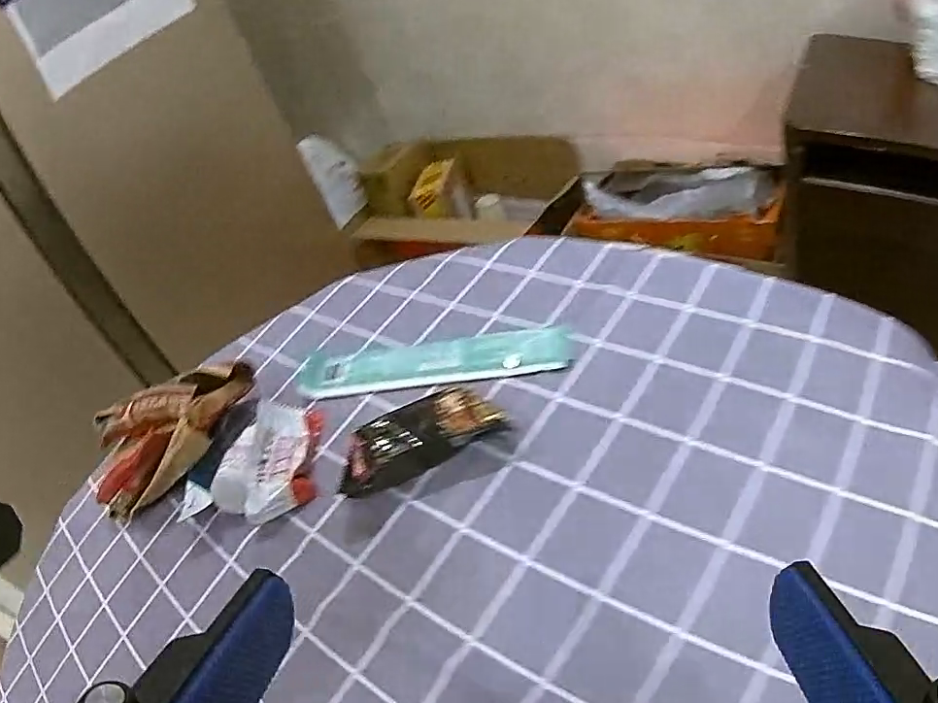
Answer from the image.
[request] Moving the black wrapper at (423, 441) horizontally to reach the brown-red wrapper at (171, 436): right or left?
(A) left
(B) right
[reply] A
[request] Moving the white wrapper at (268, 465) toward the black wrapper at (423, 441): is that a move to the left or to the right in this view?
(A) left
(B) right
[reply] B
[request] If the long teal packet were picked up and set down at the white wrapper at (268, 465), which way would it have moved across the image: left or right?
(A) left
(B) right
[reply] A
